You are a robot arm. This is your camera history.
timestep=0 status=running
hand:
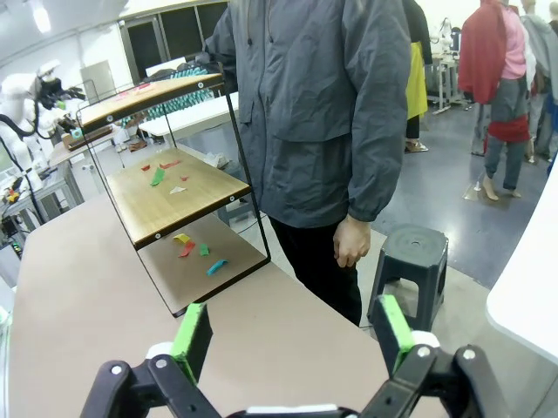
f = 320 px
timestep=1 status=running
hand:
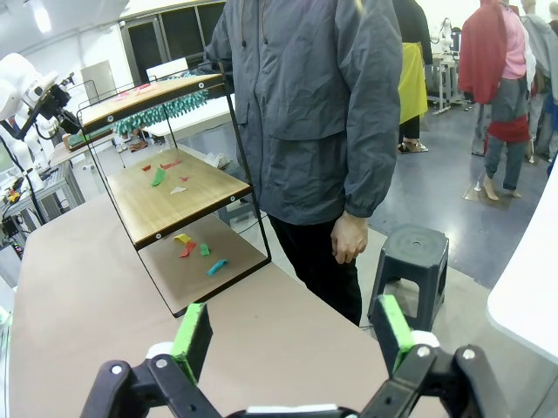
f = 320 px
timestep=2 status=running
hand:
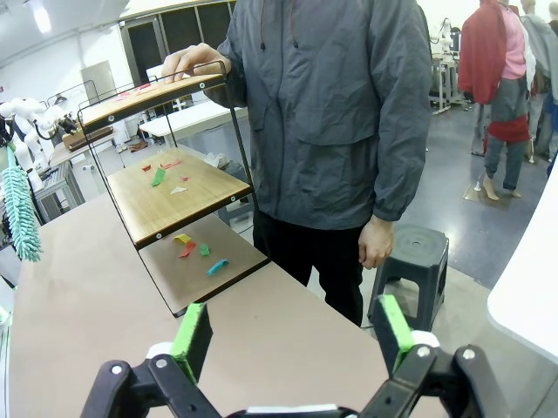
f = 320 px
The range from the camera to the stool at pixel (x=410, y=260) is 3.7 feet.
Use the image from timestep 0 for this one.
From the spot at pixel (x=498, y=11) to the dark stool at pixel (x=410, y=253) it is 5.3 feet.
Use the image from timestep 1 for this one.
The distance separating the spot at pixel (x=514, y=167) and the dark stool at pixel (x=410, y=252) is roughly 4.5 feet.
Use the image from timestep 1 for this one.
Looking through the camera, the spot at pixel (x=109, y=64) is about 16.3 feet away.
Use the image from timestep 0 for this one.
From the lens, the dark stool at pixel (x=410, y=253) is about 3.8 feet away.
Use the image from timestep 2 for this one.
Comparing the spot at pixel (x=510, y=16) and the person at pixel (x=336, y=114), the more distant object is the spot at pixel (x=510, y=16).
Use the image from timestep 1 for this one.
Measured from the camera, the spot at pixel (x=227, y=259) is 2.0 feet away.
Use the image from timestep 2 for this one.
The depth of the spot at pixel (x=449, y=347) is 3.6 feet.
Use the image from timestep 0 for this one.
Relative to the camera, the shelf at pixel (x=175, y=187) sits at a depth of 1.8 feet.
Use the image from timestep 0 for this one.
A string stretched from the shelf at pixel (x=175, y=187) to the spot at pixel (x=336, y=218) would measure 1.2 feet.
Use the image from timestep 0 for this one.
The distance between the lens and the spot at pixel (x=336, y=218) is 2.3 feet.
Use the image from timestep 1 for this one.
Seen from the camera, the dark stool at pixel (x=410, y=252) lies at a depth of 3.8 feet.
